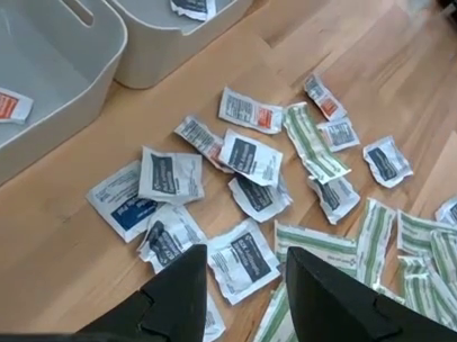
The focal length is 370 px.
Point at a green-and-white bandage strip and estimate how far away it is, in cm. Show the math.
Pixel: (323, 164)
Endpoints: (287, 108), (334, 178)
Size in the image = sqrt((334 - 287)^2 + (178 - 108)^2) = 84 px
True size ≈ 8.4 cm
Distance = focal length * true size / size in the image = 370 * 8.4 / 84 = 37.0 cm
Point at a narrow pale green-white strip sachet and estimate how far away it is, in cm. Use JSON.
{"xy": [446, 254], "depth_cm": 37.4}
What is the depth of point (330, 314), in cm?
7.6
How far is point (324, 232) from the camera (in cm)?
33.2
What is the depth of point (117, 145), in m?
0.288
